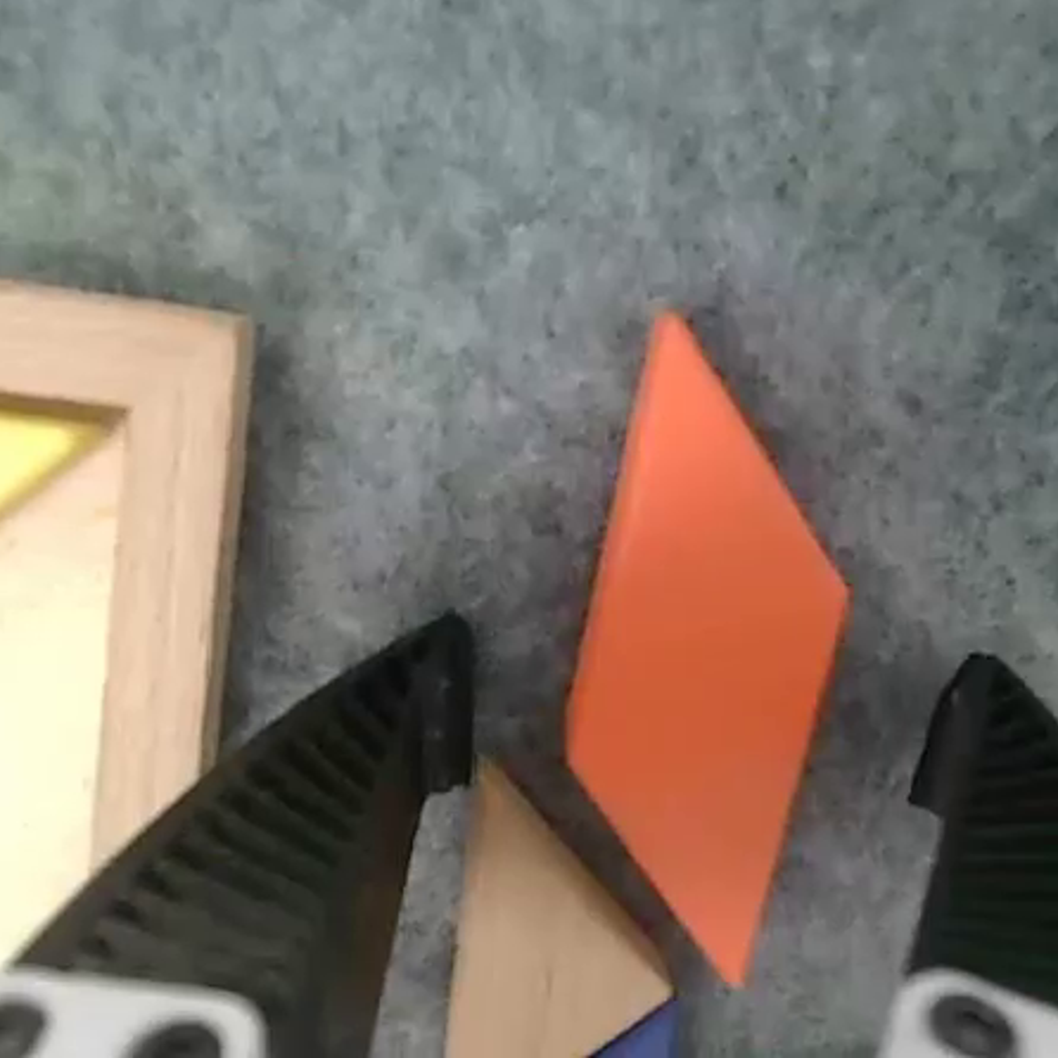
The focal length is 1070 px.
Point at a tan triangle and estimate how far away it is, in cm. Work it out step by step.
Location: (556, 973)
Edges: (462, 908), (634, 927)
Apparent span = sqrt((634 - 462)^2 + (927 - 908)^2) = 173 px
True span ≈ 1.9 cm
Depth = focal length * true span / apparent span = 1070 * 1.9 / 173 = 11.8 cm
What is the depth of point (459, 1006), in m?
0.121
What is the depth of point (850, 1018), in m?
0.126
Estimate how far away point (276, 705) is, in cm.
11.5
